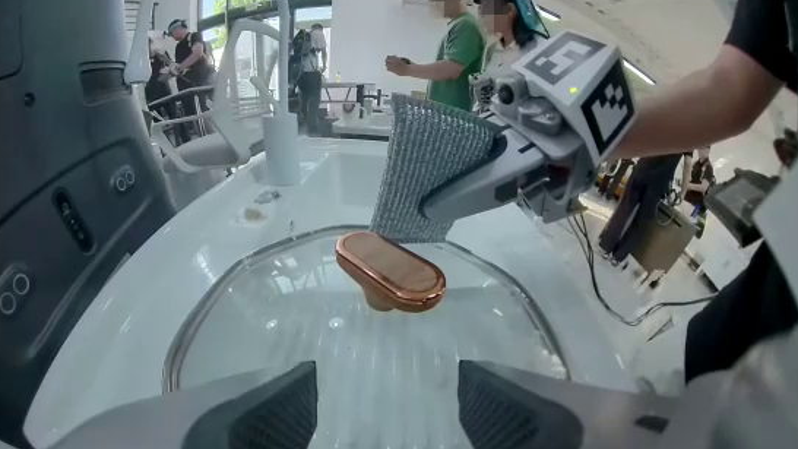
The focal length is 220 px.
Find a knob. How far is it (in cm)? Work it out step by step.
Pixel: (392, 272)
Opposite edges: (335, 248), (436, 304)
Apparent span = √((436 - 335)² + (304 - 248)²) = 115 px
True span ≈ 6.6 cm
Distance = focal length · true span / apparent span = 220 · 6.6 / 115 = 12.6 cm
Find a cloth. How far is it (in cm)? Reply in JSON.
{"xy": [426, 171], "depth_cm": 16.6}
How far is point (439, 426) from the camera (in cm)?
13.3
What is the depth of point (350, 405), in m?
0.142
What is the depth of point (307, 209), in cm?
34.3
